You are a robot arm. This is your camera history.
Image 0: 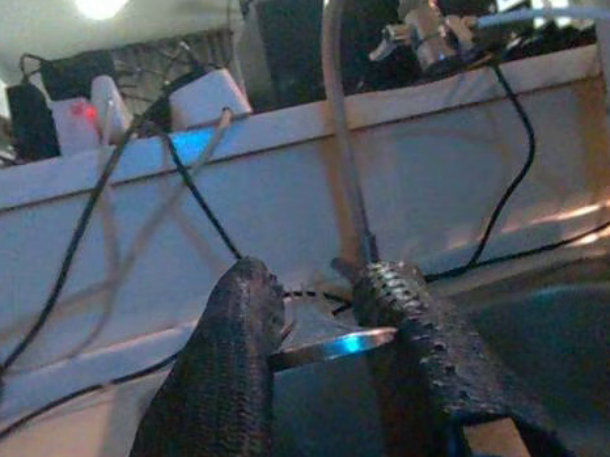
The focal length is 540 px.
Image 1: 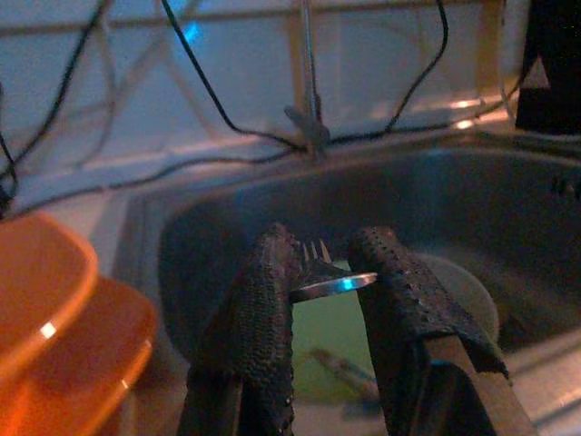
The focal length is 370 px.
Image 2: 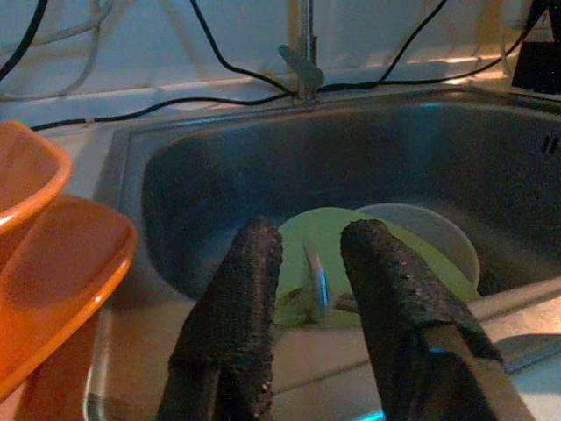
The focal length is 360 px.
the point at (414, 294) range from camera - 0.067 m
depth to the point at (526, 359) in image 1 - 0.165 m
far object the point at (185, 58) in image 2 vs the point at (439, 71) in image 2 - The point at (439, 71) in image 2
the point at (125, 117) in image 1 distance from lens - 0.492 m
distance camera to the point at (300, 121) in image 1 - 0.498 m
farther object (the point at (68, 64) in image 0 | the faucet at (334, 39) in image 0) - The point at (68, 64) in image 0
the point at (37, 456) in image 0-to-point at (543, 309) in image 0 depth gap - 0.147 m
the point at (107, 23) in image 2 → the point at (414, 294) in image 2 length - 0.504 m
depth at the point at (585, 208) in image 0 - 0.699 m
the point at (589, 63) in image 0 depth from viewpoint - 0.673 m
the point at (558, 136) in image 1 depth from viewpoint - 0.514 m
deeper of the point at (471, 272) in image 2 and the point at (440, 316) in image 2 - The point at (471, 272) in image 2
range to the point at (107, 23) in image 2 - 0.436 m
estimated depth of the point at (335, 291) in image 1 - 0.077 m
